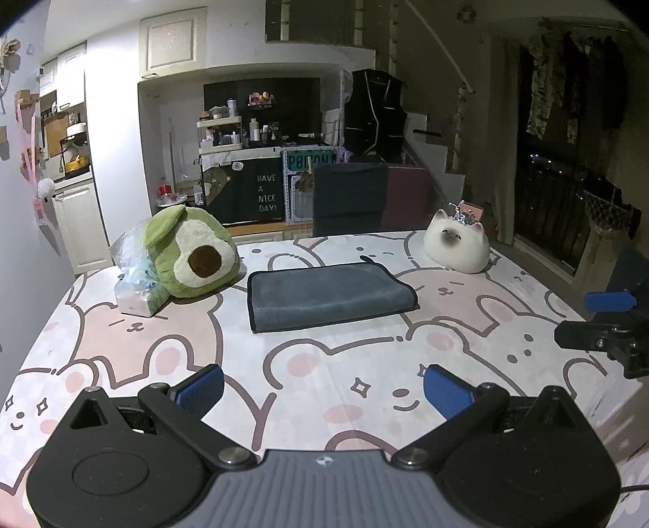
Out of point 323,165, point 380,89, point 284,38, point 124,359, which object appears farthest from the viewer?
point 380,89

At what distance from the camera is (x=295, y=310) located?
0.498 meters

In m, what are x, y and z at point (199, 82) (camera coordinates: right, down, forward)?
(-0.993, -1.713, 1.831)

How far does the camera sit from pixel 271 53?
1512 mm

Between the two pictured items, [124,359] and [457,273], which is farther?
[457,273]

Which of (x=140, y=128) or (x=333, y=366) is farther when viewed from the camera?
(x=140, y=128)

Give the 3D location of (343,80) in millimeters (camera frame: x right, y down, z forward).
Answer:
(141, -1517, 1731)

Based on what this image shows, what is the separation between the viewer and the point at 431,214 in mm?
2525

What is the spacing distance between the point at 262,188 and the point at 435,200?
4.804ft

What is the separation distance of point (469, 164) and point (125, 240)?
10.372 feet

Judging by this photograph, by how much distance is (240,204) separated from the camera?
2.182m

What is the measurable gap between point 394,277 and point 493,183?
289.4 centimetres

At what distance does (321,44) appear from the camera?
1.539 m

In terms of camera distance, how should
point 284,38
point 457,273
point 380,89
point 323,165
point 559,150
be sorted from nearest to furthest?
point 457,273, point 323,165, point 284,38, point 380,89, point 559,150

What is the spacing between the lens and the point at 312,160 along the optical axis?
2061 millimetres

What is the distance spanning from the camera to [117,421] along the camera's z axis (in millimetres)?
66

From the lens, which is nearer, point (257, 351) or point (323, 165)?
point (257, 351)

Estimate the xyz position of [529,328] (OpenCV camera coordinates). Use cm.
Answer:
(40.4, 6.3, 49.3)

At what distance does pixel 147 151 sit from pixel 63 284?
4.481 ft

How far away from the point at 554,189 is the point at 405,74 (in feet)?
5.774

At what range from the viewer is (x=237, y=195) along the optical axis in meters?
2.134

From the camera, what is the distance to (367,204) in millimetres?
1443

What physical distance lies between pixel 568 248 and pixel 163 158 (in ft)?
12.176
